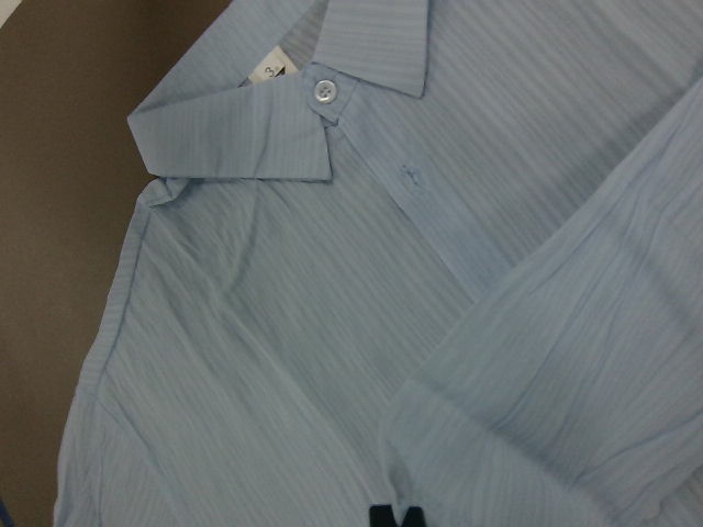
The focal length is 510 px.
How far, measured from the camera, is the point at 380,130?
270 mm

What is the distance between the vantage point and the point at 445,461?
0.702 feet

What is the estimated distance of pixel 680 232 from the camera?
0.703 ft

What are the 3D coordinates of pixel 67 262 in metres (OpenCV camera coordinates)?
(-0.194, 0.001, 0.345)

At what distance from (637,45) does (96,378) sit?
0.366 metres

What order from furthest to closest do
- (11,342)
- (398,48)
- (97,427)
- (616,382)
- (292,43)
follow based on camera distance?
1. (11,342)
2. (97,427)
3. (292,43)
4. (398,48)
5. (616,382)

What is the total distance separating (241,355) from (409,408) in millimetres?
123

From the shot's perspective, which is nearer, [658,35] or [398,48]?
[658,35]

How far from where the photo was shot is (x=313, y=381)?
0.288 meters

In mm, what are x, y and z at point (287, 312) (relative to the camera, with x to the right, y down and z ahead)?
(-38, 29, 292)

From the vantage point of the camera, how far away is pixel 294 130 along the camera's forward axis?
0.285 meters

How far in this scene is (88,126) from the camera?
33.4 cm

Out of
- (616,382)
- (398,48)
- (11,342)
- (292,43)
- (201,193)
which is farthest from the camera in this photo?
(11,342)

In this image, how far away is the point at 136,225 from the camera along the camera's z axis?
0.324 metres

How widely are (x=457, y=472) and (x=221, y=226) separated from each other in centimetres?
18.8

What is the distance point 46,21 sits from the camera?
1.123ft

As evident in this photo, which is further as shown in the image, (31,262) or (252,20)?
(31,262)

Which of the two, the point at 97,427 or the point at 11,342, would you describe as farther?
the point at 11,342

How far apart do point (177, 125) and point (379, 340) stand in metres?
0.177

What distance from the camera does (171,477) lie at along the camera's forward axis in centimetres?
32.3

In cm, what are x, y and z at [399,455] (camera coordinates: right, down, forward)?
(1.9, 8.1, 21.2)

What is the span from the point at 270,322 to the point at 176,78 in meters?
0.160

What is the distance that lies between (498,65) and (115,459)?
0.335 m
